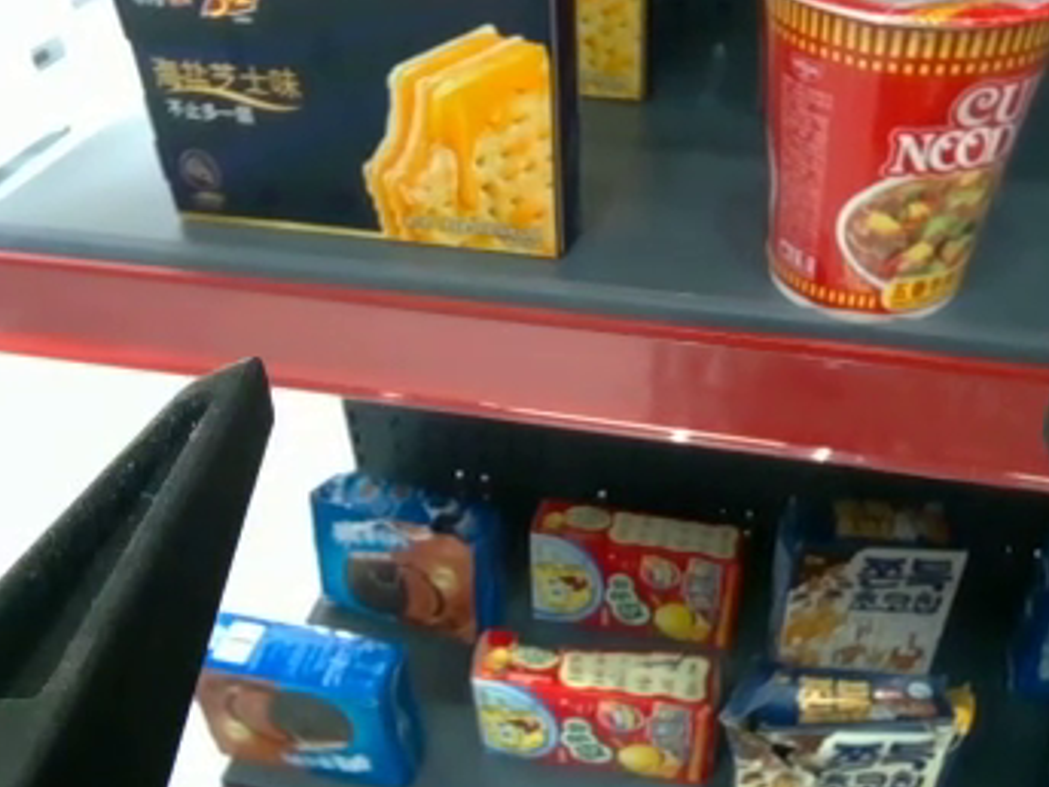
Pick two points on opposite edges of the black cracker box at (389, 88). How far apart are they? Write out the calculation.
True span ≈ 14.5 cm
Edge pixels: (143, 80), (575, 95)
Span in pixels = √((575 - 143)² + (95 - 80)²) = 432 px
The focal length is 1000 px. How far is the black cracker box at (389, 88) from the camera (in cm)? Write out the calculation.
Depth = focal length × true span / span in pixels = 1000 × 14.5 / 432 = 33.6 cm
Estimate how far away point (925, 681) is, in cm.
48.8
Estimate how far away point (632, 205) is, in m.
0.356
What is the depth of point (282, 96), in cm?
32.0
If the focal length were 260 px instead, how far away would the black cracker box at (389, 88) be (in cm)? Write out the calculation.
Depth = focal length × true span / span in pixels = 260 × 14.5 / 432 = 8.7 cm
